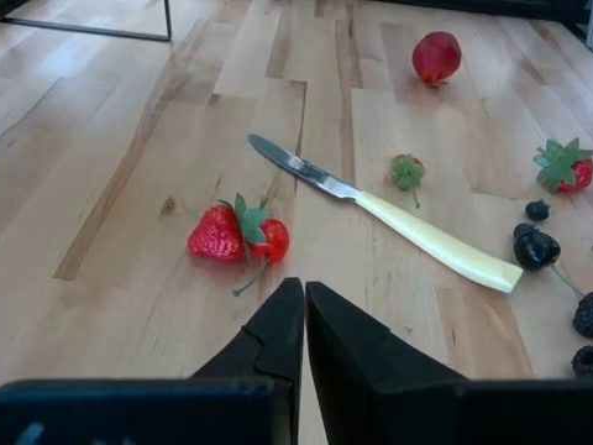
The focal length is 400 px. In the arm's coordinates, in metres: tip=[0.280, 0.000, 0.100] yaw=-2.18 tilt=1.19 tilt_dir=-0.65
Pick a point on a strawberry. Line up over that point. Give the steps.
Strawberry: at (216, 234)
Spot straight below the gripper: (272, 435)
Gap right in the picture ~ -0.034 m
Gap up in the picture ~ 0.096 m
Picture right, in the arm's axes = (cos(yaw), sin(yaw)) = (cos(-2.18), sin(-2.18)) = (-0.572, -0.820)
Picture up, in the arm's axes = (-sin(yaw), cos(yaw)) = (0.820, -0.572)
Move = gap right * picture right + gap up * picture up = -0.034 * (-0.572, -0.820) + 0.096 * (0.820, -0.572) = (0.098, -0.027) m
New position = tip + move = (0.280, 0.000) + (0.098, -0.027) = (0.378, -0.027) m
Distance to move = sqrt(0.098**2 + (-0.027)**2) = 0.102 m
Lined up already (within 0.02 m)? 0.102 >= 0.02, so no
